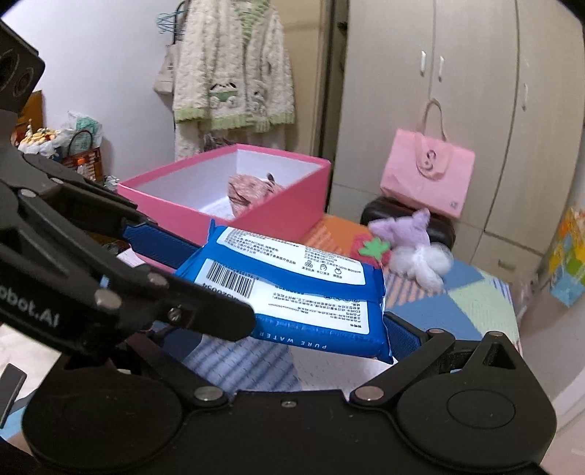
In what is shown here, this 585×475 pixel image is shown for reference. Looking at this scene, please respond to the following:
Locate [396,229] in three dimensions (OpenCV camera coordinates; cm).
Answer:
(16.3, -3.7, 39.0)

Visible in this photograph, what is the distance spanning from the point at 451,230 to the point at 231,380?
930 millimetres

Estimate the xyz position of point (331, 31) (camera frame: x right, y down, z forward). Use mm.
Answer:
(144, -747, 682)

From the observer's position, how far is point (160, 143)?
1.40m

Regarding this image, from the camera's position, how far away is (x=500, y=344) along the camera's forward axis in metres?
0.07

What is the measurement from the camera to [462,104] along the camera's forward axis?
0.75 m

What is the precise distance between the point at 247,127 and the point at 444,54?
87.6 centimetres

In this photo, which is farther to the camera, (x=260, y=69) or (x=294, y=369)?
(x=260, y=69)

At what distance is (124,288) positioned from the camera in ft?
0.22

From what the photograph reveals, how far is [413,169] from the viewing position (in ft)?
2.88

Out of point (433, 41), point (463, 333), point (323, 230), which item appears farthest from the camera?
point (433, 41)

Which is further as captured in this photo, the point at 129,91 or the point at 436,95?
the point at 129,91

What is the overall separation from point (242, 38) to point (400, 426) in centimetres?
121.6

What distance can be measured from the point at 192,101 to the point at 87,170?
0.56m

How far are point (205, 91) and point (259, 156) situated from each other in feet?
1.90

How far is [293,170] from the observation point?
0.49m

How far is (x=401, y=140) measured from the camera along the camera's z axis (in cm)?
89.4

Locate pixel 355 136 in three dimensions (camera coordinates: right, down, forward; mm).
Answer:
(280, -485, 1035)

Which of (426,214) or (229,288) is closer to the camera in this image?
(229,288)

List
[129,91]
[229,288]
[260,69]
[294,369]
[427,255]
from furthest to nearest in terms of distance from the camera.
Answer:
[129,91] > [260,69] > [427,255] > [294,369] > [229,288]

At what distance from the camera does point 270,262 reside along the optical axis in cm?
14.7

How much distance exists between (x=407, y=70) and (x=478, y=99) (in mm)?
297

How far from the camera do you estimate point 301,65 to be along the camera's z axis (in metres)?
1.08
